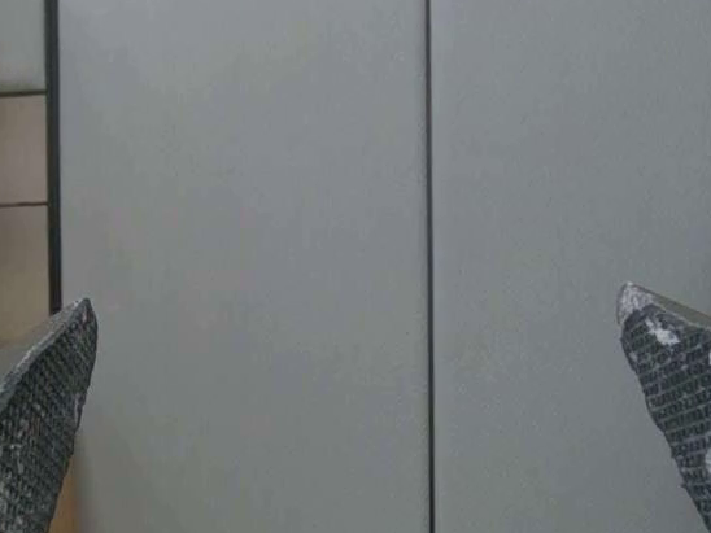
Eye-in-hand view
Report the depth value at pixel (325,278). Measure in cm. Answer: 84.0
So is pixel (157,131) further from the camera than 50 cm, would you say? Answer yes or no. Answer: Yes
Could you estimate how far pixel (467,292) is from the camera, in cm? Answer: 82.4
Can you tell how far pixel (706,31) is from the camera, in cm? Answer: 76.0
